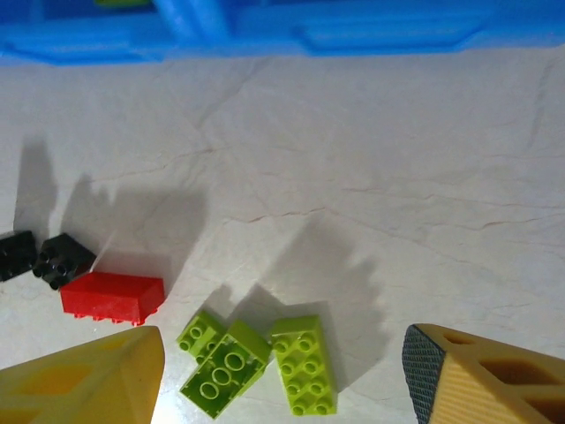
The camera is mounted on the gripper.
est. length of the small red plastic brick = 2.8 inches
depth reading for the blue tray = 6.8 inches
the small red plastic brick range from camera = 9.2 inches
